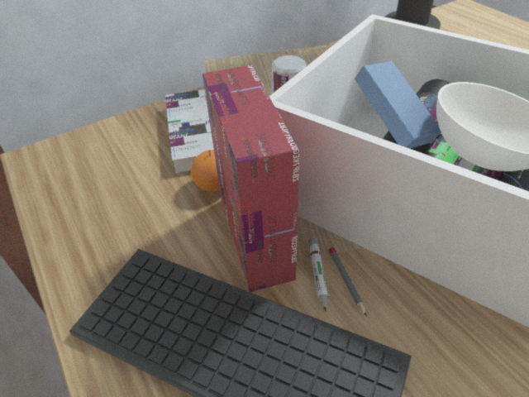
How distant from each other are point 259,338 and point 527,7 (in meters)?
2.969

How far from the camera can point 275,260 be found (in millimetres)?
505

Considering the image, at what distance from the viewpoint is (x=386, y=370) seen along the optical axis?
0.446 metres

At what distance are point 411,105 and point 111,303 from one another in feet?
1.456

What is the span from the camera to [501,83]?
632 mm

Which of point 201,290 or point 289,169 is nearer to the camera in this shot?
point 289,169

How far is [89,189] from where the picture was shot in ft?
2.229

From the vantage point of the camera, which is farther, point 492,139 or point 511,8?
point 511,8

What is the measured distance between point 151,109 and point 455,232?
0.592m

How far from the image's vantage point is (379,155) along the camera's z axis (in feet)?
1.543

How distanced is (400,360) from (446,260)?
0.130 meters

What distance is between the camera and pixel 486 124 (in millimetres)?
581

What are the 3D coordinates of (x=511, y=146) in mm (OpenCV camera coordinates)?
(317, -66, 559)

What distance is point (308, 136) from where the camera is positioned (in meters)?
0.517

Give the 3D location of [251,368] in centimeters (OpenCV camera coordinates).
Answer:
(-1.3, 17.8, 45.6)

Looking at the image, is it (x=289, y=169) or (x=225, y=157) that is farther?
(x=225, y=157)

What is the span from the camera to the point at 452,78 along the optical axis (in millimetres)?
670

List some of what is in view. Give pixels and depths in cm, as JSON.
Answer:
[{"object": "box", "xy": [254, 174], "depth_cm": 40.5}, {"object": "pencil", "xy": [347, 279], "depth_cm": 53.5}]
